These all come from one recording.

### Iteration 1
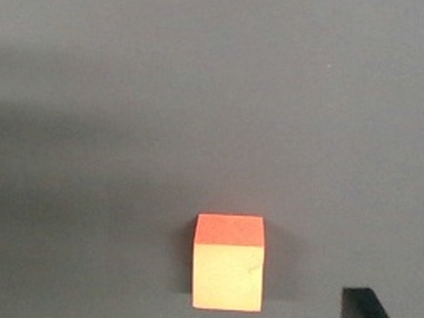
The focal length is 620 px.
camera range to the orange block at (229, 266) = 55.6 cm

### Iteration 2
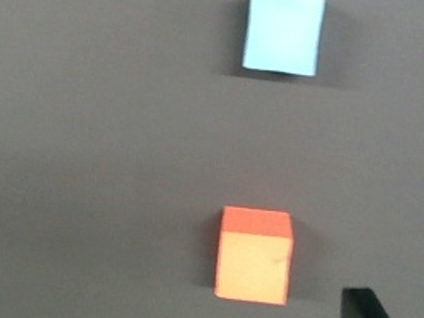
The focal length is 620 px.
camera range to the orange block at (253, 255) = 55.8 cm
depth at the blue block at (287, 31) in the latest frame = 50.8 cm
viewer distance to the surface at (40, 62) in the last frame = 57.6 cm
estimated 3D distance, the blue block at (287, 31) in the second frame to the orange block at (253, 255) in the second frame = 19.8 cm
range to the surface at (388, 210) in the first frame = 58.9 cm
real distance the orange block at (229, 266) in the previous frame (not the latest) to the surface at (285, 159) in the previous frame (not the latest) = 10.9 cm
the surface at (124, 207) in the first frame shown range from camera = 60.1 cm
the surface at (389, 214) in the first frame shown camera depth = 59.1 cm
